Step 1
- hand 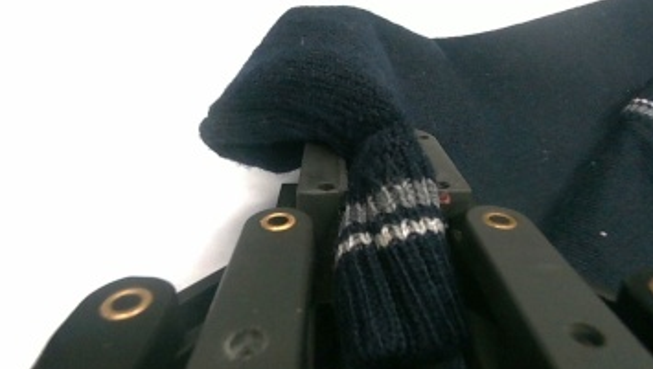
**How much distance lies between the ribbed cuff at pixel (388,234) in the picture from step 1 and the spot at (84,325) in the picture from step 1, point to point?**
Around 53 millimetres.

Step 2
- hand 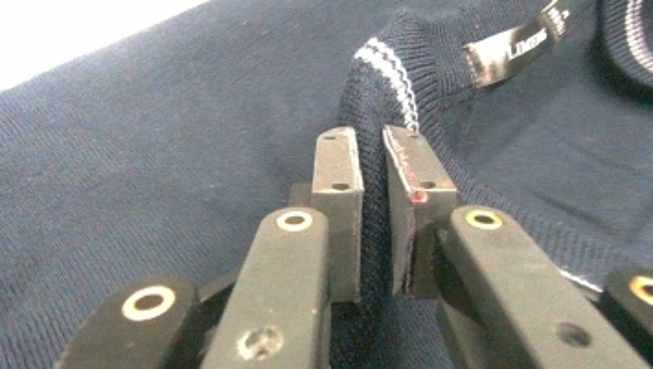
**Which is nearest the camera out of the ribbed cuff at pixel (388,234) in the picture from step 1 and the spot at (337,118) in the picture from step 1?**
The ribbed cuff at pixel (388,234) in the picture from step 1 is in front.

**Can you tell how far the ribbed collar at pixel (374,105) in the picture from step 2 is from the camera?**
131 millimetres or so.

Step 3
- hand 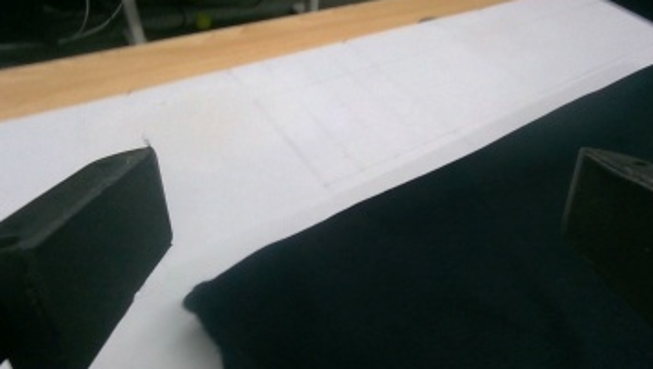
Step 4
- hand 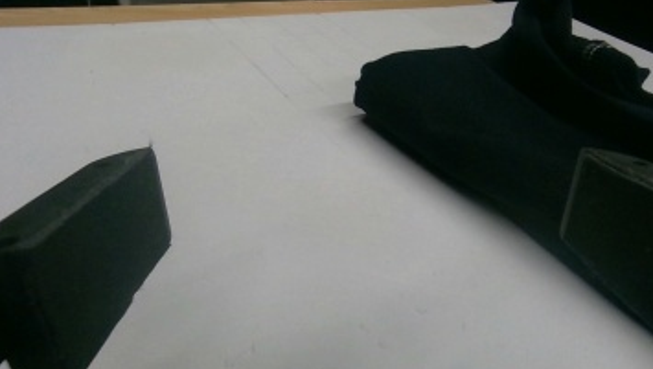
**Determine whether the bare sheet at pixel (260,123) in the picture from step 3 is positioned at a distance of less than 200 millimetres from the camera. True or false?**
false

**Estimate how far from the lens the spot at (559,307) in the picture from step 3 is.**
Roughly 211 millimetres from the viewpoint.

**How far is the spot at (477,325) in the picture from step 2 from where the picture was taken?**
The depth is 72 millimetres.

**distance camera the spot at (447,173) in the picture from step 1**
Looks like 93 millimetres.

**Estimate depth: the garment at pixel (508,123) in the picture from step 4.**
254 millimetres from the camera.

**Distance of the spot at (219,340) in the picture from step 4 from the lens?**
It's 142 millimetres away.

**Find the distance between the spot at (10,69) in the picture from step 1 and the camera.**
Roughly 165 millimetres.

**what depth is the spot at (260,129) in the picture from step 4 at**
Estimated at 247 millimetres.

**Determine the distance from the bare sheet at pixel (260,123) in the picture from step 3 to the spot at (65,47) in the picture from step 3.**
About 1560 millimetres.

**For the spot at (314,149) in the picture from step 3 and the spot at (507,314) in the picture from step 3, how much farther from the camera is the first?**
About 78 millimetres further away.

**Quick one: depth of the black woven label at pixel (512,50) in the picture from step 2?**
Maybe 173 millimetres.

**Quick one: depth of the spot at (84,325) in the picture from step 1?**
58 millimetres.

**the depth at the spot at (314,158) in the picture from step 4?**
Looks like 231 millimetres.

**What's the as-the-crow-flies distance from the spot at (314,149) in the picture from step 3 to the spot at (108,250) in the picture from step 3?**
Just about 218 millimetres.

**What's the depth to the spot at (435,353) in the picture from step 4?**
146 millimetres.

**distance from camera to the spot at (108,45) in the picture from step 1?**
177 millimetres from the camera.

